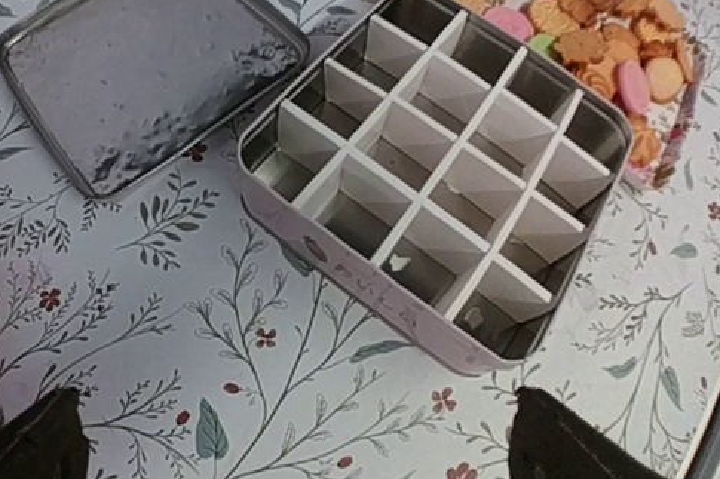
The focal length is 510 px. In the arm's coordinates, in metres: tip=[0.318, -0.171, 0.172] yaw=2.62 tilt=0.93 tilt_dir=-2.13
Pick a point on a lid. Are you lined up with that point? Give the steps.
Lid: at (126, 70)
Spot straight below the gripper: (283, 417)
Error right in the picture ≈ -0.111 m
Error up in the picture ≈ 0.220 m
Picture right, in the arm's axes = (cos(yaw), sin(yaw)) = (cos(2.62), sin(2.62)) = (-0.867, 0.498)
Picture up, in the arm's axes = (-sin(yaw), cos(yaw)) = (-0.498, -0.867)
Move = error right * picture right + error up * picture up = -0.111 * (-0.867, 0.498) + 0.220 * (-0.498, -0.867) = (-0.013, -0.246) m
New position = tip + move = (0.318, -0.171) + (-0.013, -0.246) = (0.305, -0.417) m
Distance to move = sqrt((-0.013)^2 + (-0.246)^2) = 0.246 m
Lined up (within 0.02 m)? 0.246 >= 0.02, so no
